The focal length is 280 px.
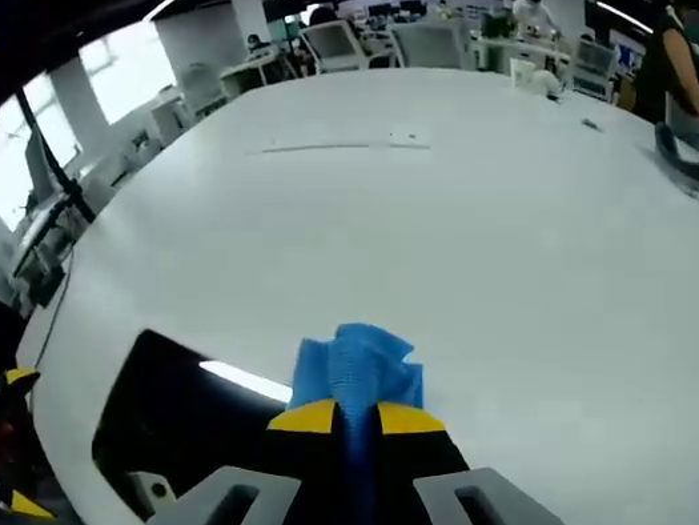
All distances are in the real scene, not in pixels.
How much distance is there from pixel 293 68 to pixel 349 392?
4.242 m

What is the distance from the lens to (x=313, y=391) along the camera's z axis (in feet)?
0.377

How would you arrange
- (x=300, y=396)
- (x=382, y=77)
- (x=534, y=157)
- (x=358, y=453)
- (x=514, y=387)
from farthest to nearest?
(x=382, y=77), (x=534, y=157), (x=514, y=387), (x=300, y=396), (x=358, y=453)

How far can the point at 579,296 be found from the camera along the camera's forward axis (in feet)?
0.559

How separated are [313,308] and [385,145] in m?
0.263

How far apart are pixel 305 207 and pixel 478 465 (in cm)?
28.0

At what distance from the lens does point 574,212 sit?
0.754ft

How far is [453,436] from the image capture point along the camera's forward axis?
0.133 m

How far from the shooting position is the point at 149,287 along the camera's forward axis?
26.5 cm

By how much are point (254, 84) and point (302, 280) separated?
12.317 ft

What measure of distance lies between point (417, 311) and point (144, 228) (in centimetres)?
42.2

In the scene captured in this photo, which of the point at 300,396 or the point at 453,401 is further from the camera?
the point at 453,401

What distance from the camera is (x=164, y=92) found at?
289.2 centimetres

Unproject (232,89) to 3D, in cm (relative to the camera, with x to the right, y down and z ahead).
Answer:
(-140.6, -213.7, 275.0)

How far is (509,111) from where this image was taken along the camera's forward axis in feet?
1.400

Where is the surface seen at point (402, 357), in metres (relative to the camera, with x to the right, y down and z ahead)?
(0.024, 0.043, 0.120)

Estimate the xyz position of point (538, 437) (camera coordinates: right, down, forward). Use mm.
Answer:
(117, 104, 117)

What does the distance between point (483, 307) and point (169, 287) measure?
0.299 meters

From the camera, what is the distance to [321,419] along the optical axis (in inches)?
3.39

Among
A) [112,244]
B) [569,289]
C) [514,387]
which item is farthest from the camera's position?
[112,244]

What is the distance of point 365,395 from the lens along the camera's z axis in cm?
10.2

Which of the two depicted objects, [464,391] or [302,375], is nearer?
[302,375]

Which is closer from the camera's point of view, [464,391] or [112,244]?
[464,391]
